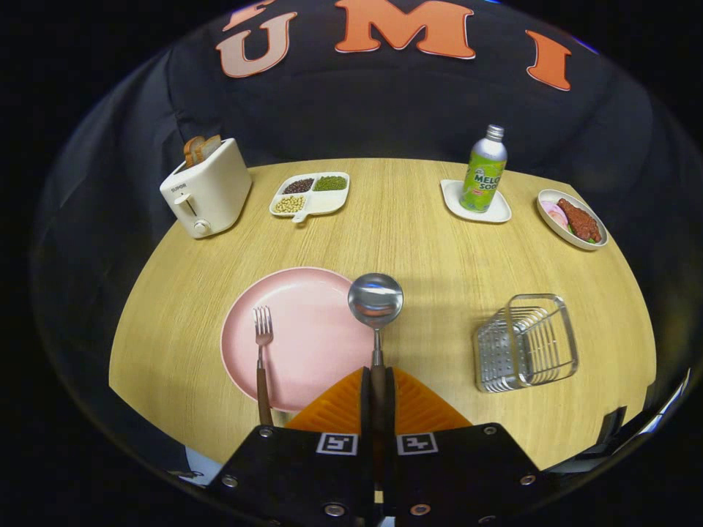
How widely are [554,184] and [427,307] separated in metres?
0.61

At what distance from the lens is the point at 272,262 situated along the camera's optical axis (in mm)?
374

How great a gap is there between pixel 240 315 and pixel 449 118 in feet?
2.34

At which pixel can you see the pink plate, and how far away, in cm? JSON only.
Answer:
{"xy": [302, 337], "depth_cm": 27.8}

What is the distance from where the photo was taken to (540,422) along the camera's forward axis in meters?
0.15

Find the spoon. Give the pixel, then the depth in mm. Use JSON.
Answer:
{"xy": [376, 321], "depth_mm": 160}

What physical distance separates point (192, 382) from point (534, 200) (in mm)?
771

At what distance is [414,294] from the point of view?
12.16 inches

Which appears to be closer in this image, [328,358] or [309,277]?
[328,358]

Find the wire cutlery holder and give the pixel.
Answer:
(526, 342)

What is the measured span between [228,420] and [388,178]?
0.59 m

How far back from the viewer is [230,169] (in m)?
0.41

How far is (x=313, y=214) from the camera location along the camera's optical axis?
42.9 centimetres

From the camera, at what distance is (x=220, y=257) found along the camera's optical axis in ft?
1.30

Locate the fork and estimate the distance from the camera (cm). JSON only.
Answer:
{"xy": [263, 391], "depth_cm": 20.2}

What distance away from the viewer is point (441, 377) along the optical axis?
0.741 feet

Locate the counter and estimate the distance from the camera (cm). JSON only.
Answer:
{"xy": [417, 234], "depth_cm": 38.4}

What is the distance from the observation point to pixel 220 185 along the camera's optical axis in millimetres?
376

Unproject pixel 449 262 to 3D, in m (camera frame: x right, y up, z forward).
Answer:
(0.147, 0.003, 0.338)

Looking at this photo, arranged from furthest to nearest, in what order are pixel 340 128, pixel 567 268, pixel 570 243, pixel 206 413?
pixel 340 128, pixel 570 243, pixel 567 268, pixel 206 413

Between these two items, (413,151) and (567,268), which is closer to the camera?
(567,268)

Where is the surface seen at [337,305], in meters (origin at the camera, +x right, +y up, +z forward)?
(-0.019, -0.061, 0.301)
